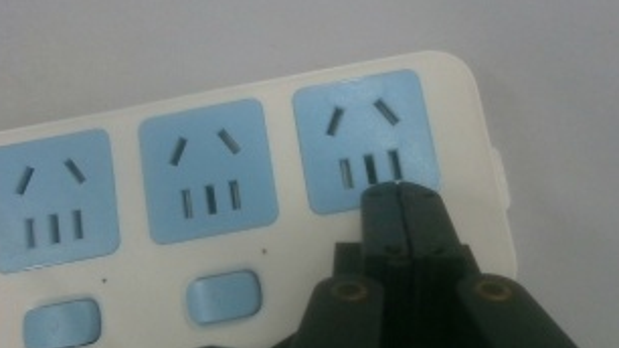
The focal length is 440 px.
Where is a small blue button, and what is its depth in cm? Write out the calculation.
Location: (61, 324)
Edge pixels: (24, 332), (100, 319)
Apparent span = sqrt((100 - 24)**2 + (332 - 319)**2) = 77 px
Real span ~ 1.9 cm
Distance from the camera = focal length * real span / apparent span = 440 * 1.9 / 77 = 10.9 cm
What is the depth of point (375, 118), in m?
0.12
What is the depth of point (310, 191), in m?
0.11
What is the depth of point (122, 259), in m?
0.11
